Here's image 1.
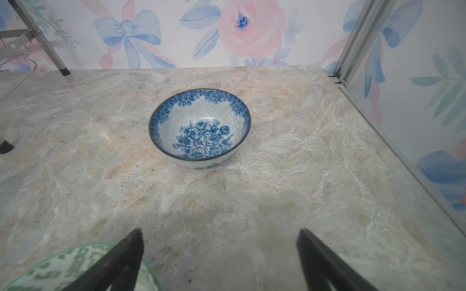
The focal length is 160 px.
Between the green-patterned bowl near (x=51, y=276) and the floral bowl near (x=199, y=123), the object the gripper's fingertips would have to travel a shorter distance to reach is the green-patterned bowl.
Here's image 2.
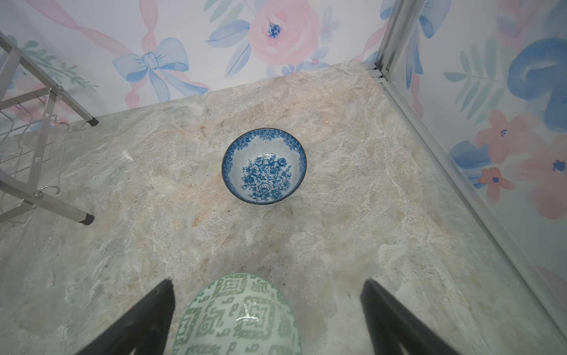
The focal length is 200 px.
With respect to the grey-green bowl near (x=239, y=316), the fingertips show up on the right side of the frame.
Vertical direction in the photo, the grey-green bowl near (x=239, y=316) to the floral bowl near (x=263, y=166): up.
